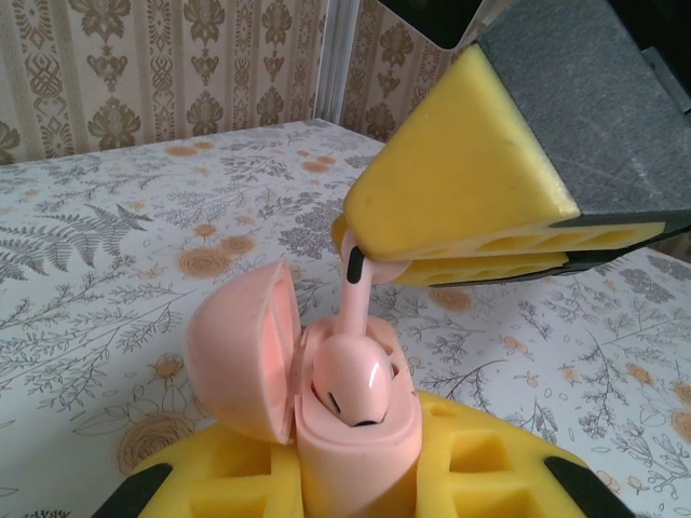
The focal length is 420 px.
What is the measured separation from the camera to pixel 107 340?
0.892ft

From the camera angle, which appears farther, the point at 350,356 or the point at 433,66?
the point at 433,66

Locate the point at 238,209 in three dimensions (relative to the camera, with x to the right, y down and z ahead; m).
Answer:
(-0.120, -0.054, 0.453)

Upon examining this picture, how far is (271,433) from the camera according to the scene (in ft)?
0.19

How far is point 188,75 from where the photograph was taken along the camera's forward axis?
58.7cm

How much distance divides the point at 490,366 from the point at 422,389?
0.212ft

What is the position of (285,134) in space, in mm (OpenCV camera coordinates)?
(-107, -210, 704)

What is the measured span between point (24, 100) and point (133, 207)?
0.582 feet

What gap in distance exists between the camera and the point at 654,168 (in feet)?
0.24

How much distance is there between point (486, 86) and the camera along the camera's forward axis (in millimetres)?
70

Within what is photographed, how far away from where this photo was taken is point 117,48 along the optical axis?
1.627 ft

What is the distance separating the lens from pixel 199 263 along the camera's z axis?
1.178 ft

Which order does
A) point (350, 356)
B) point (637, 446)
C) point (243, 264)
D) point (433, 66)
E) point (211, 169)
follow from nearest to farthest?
1. point (350, 356)
2. point (637, 446)
3. point (243, 264)
4. point (211, 169)
5. point (433, 66)

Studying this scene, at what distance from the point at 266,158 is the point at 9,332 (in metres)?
0.40

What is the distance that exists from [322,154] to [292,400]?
0.61 m

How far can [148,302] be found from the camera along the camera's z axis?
0.31 meters

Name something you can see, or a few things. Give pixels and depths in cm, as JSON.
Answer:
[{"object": "pink earbud", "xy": [353, 379], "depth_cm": 6.3}, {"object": "pink charging case", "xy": [348, 442], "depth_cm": 5.9}]

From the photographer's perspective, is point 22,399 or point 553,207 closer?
point 553,207
